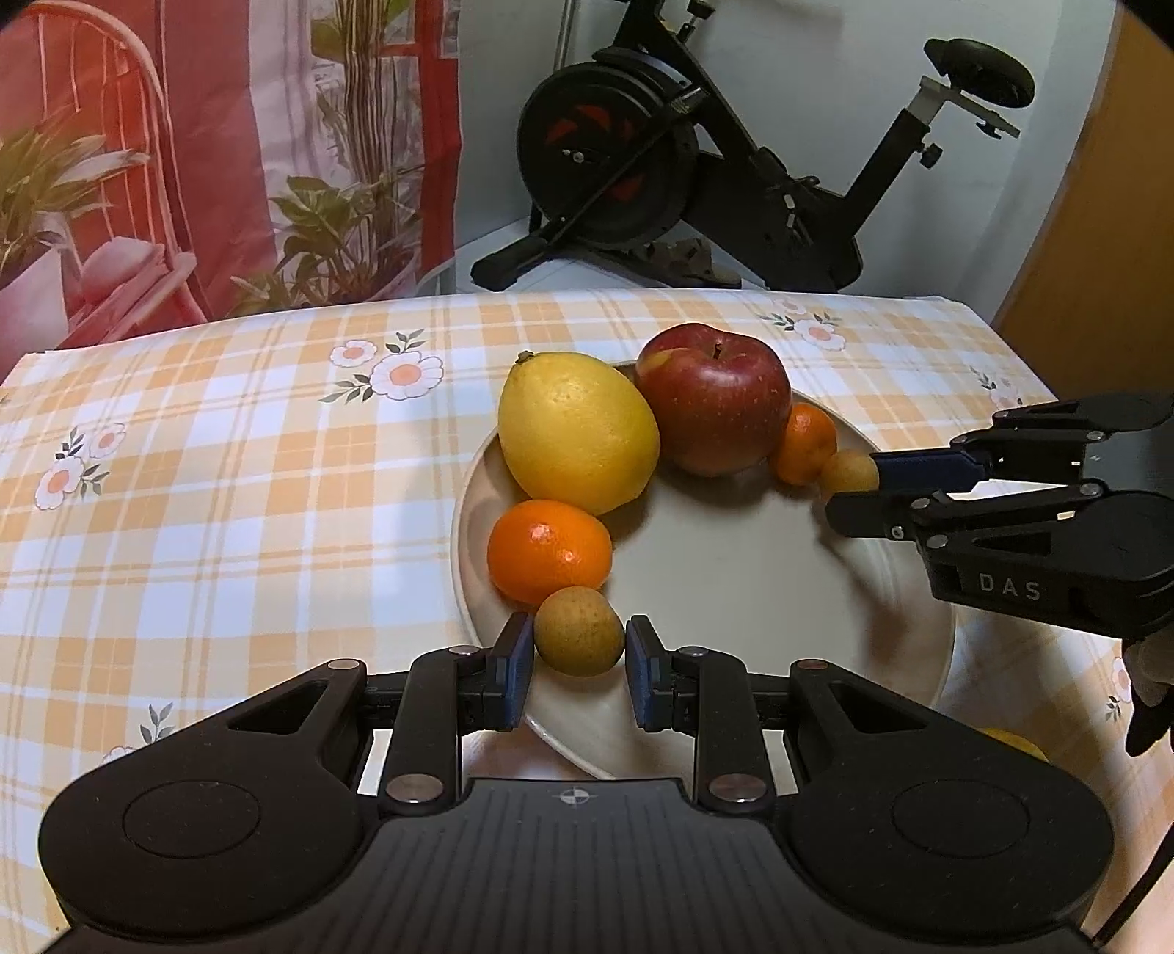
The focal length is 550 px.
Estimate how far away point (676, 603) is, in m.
0.196
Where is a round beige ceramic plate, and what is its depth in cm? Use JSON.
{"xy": [735, 564], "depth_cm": 20.9}
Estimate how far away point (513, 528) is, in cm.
17.4
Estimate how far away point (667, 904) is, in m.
0.042
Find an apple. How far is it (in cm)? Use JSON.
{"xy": [715, 389], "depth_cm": 19.4}
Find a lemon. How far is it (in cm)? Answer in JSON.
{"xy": [577, 428], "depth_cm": 18.0}
